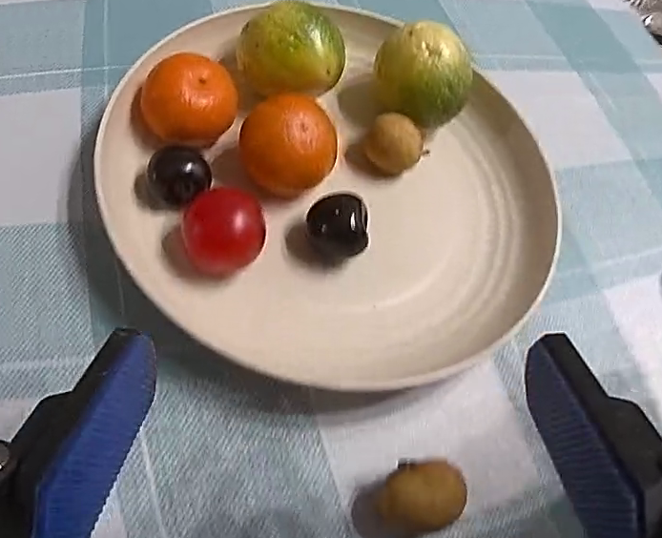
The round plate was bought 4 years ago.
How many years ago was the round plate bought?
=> 4 years ago
Find the depth of the red tomato seen at (x=222, y=230). Use inches. Just the number.
=> 8.9
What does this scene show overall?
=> A round plate holds an assortment of small fruits in several colours, including two orange ones, two greenish ones and two dark ones. One brownish fruit lies off the plate, between the two jaws of a gripper.
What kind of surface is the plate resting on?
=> It rests on a checked cloth in white and pale blue-green.
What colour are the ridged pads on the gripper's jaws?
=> Dark blue
